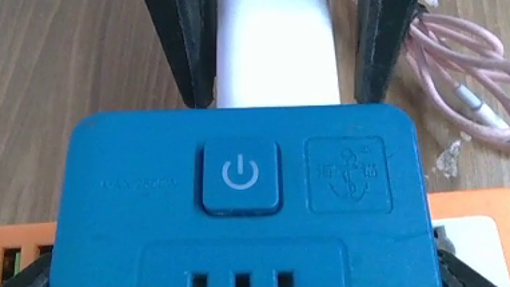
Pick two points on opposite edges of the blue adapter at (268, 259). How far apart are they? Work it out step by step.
True size ≈ 5.7 cm
Opposite edges: (52, 259), (437, 259)
Size in the image = 437 − 52 = 385 px
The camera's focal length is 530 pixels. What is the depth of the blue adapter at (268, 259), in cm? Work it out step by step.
Depth = focal length × true size / size in the image = 530 × 5.7 / 385 = 7.8 cm
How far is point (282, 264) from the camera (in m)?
0.076
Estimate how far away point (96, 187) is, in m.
0.083
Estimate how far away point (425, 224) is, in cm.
7.8
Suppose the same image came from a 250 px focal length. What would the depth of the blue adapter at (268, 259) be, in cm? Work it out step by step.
Depth = focal length × true size / size in the image = 250 × 5.7 / 385 = 3.7 cm
